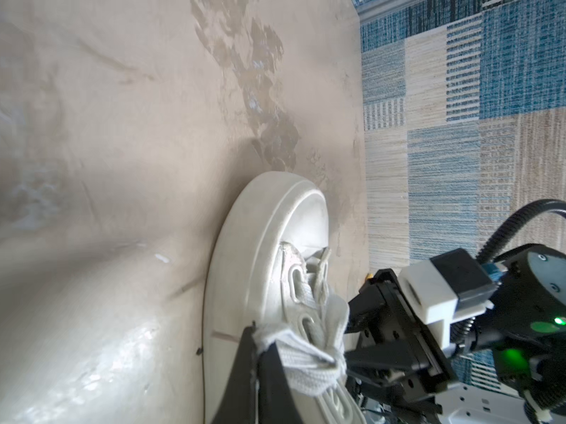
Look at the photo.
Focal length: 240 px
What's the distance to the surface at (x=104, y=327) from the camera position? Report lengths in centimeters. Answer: 9.8 centimeters
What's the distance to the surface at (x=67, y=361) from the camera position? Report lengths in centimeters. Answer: 8.6 centimeters
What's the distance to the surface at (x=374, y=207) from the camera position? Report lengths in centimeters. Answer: 75.1 centimeters
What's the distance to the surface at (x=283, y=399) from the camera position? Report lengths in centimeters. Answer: 6.2 centimeters
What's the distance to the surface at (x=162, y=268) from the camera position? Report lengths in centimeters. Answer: 12.3 centimeters
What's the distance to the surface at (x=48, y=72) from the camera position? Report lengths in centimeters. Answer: 7.8 centimeters
